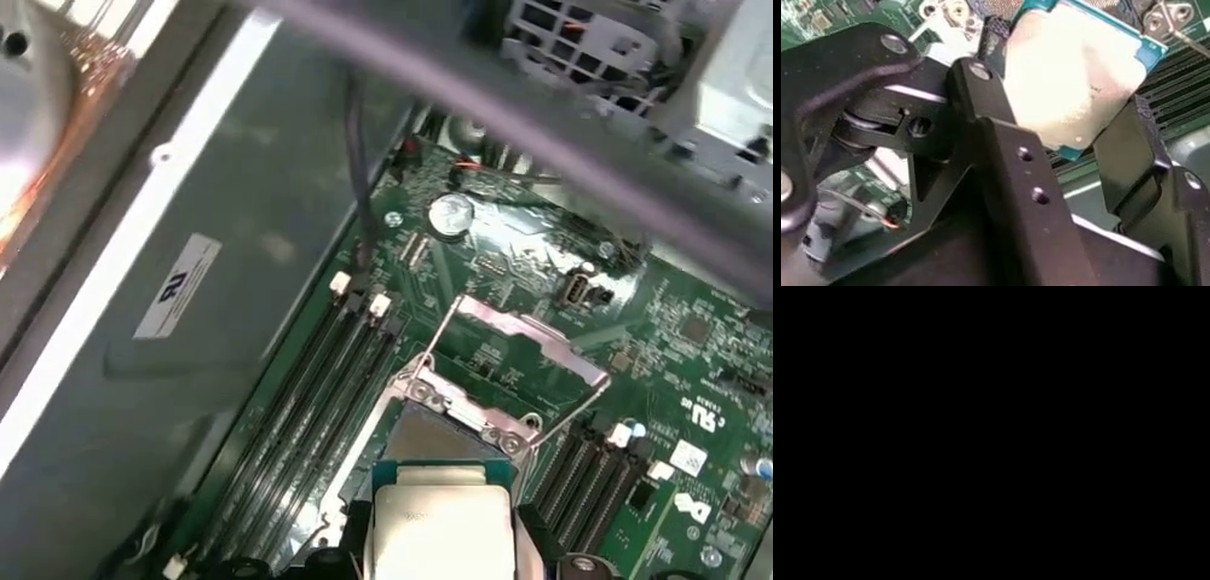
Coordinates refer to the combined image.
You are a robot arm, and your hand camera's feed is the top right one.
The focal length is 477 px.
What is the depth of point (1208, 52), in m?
0.21
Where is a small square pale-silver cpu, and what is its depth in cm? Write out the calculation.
Position in the image: (1077, 81)
Edges: (1007, 40), (1122, 105)
Apparent span = √((1122 − 1007)² + (105 − 40)²) = 132 px
Actual span ≈ 4.2 cm
Depth = focal length × actual span ÷ apparent span = 477 × 4.2 ÷ 132 = 15.2 cm
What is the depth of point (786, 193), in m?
0.06
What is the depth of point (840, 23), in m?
0.21
